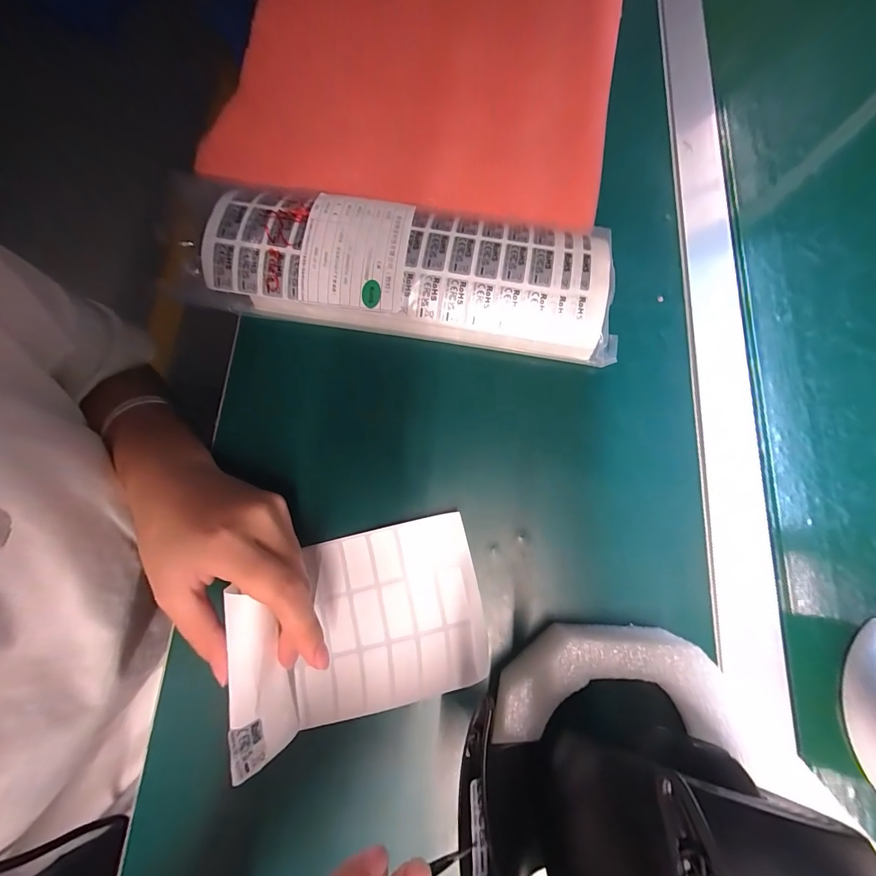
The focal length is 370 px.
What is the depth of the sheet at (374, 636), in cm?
21.3
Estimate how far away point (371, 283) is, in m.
0.26
